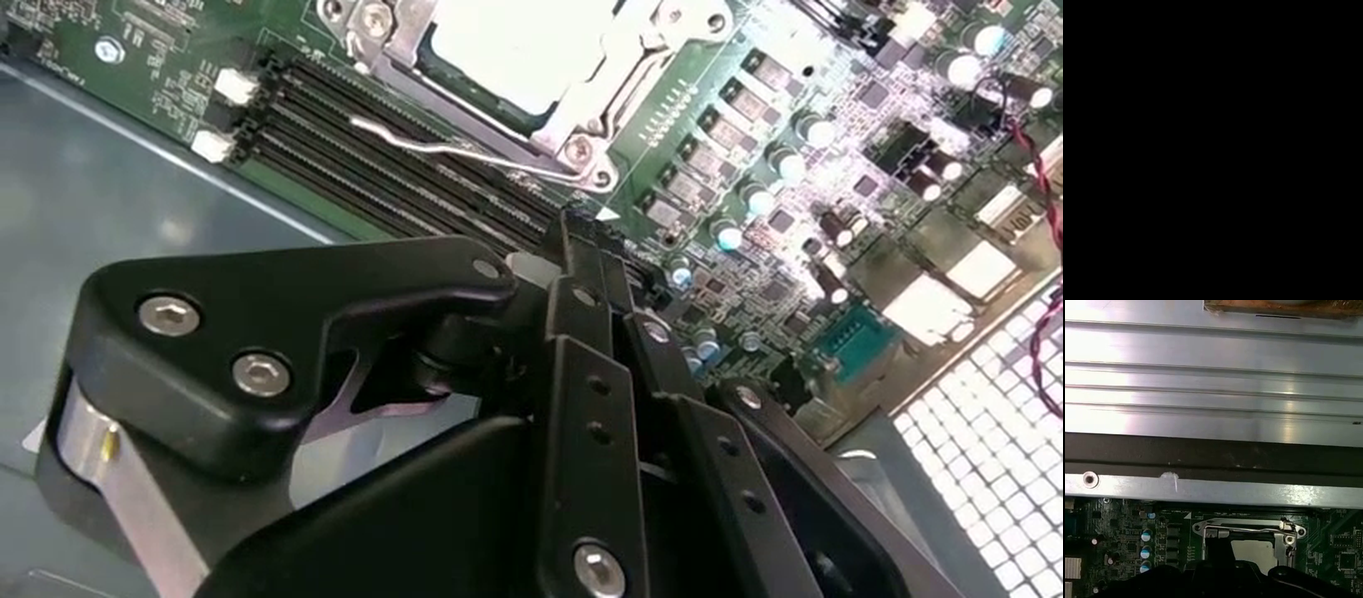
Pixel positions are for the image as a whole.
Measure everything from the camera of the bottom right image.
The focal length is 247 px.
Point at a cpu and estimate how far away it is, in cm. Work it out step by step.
Location: (1259, 549)
Opposite edges: (1233, 540), (1276, 563)
Apparent size = √((1276 - 1233)² + (563 - 540)²) = 49 px
Actual size ≈ 4.4 cm
Depth = focal length × actual size / apparent size = 247 × 4.4 / 49 = 22.2 cm
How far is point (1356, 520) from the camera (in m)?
0.224
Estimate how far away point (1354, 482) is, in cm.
7.2
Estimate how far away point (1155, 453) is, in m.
0.070
